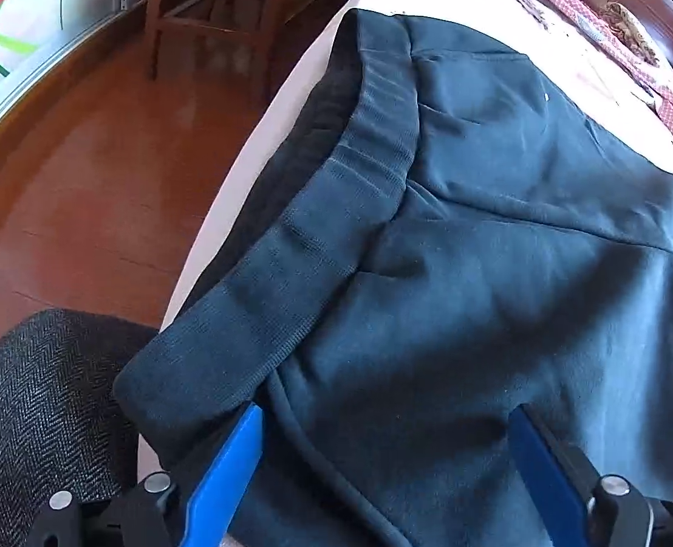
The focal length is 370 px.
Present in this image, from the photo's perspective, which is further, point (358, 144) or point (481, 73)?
point (481, 73)

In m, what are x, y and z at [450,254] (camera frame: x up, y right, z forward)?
(0.007, 0.043, 0.136)

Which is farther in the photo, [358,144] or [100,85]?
[100,85]

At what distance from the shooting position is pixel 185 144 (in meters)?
0.826

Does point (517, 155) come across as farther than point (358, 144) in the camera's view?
Yes

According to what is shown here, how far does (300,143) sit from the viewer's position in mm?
163

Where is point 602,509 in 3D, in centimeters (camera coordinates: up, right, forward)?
(-4.8, 5.4, 5.1)

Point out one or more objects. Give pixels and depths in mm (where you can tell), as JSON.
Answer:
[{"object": "grey chair", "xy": [32, 393]}, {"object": "dark blue pants", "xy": [445, 247], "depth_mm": 138}]

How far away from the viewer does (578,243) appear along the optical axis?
161mm

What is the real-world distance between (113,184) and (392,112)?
2.581ft

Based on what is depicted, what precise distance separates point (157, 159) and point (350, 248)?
82.7cm

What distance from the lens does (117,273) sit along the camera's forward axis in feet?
2.109

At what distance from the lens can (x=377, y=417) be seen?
112 mm

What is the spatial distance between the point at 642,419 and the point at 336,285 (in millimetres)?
166

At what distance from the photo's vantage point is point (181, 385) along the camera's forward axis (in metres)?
0.099

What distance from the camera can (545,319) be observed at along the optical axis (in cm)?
13.3

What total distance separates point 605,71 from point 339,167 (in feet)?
3.259

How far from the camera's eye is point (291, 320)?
0.116 m
